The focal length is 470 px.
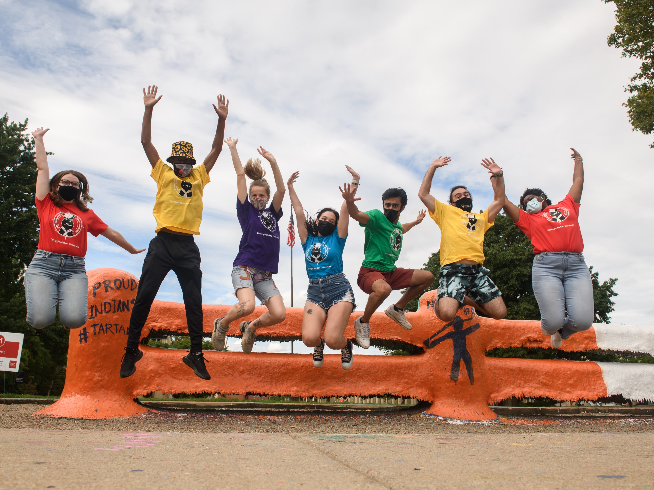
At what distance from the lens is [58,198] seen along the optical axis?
4798mm

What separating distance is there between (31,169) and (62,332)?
8067 millimetres

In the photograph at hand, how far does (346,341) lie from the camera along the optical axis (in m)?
5.29

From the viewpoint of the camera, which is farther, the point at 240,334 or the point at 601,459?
the point at 240,334

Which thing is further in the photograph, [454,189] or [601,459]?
[454,189]

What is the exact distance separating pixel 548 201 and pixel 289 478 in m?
4.99

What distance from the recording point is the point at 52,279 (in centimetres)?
458

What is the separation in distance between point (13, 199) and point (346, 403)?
1509cm

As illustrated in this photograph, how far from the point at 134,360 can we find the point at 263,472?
11.1ft

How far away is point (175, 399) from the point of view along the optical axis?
1133 centimetres

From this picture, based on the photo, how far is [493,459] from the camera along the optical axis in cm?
229

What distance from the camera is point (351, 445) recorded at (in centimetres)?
272

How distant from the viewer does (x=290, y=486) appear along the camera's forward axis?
1.68 meters

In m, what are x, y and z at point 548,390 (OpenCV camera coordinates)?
(2.78, 1.83, 5.87)

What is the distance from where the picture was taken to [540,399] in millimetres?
5901

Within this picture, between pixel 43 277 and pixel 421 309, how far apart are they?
4.24 meters

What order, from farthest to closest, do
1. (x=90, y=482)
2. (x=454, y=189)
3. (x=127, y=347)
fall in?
(x=454, y=189)
(x=127, y=347)
(x=90, y=482)

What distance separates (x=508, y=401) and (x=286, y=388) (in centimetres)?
1124

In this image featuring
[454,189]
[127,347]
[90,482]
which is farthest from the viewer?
[454,189]

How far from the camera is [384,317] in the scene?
5.86 meters

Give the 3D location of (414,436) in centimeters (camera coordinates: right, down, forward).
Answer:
(64, 140, 342)

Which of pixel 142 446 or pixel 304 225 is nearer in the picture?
pixel 142 446

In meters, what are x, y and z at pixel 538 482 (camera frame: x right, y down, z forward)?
(0.81, 0.91, 1.78)
